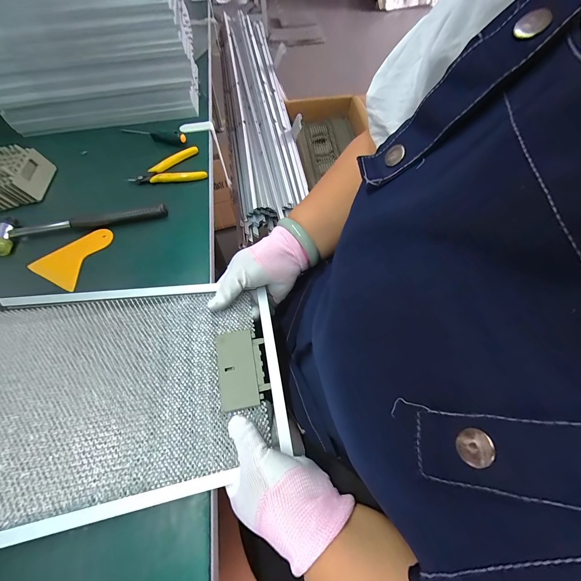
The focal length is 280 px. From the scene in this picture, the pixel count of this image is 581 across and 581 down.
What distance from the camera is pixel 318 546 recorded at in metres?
0.19

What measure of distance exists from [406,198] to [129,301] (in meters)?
0.32

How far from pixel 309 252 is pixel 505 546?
0.29m

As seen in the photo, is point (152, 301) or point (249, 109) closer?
point (152, 301)

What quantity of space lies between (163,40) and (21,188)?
1.048 feet

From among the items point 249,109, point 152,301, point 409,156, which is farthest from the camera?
point 249,109

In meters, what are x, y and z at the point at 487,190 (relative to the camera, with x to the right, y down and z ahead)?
(0.098, -0.049, 0.139)

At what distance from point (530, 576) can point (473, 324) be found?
9.0 cm

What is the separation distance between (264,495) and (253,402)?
0.295 ft

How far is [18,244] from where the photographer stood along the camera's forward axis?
0.40 metres

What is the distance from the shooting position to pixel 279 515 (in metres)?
0.21

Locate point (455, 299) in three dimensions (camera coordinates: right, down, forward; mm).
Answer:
(84, 4, 143)

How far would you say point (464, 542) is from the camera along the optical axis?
0.345 feet

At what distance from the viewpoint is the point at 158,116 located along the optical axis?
535 millimetres

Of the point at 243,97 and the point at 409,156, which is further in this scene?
the point at 243,97

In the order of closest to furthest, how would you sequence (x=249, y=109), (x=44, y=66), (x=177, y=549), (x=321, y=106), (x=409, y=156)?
(x=409, y=156)
(x=177, y=549)
(x=44, y=66)
(x=249, y=109)
(x=321, y=106)

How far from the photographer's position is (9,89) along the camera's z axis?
0.48 m

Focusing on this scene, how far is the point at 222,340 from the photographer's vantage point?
0.33m

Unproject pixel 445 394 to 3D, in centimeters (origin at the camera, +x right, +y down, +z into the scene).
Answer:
(7.3, 4.9, 13.2)

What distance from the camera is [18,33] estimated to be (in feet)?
1.45

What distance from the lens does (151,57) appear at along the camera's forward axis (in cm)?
46.1

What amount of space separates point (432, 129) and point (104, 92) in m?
0.59

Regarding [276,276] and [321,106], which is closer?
[276,276]
